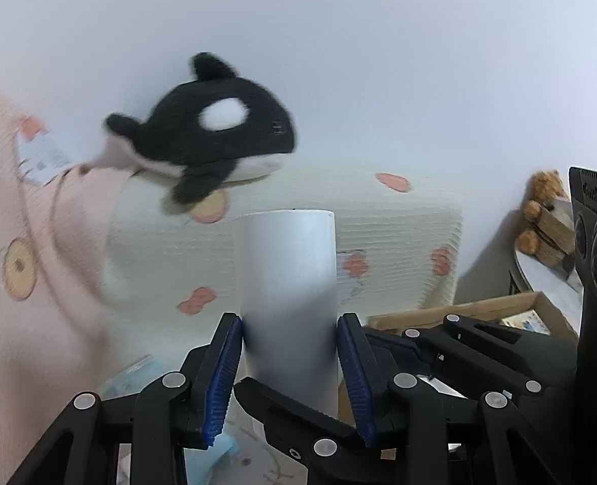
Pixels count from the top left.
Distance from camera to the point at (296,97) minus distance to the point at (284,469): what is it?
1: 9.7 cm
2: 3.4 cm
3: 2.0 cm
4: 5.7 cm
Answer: 1
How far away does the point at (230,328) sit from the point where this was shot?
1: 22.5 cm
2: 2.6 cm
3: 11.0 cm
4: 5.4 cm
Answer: 3
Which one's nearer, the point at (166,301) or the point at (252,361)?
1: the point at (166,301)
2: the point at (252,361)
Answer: 2
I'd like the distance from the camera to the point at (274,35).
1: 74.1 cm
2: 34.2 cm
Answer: 2
